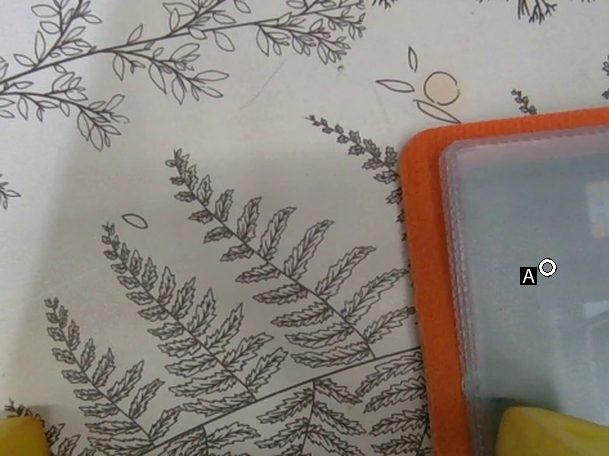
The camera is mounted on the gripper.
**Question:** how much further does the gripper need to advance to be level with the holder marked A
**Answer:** 1.8 centimetres.

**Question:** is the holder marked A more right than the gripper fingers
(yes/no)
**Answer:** Yes.

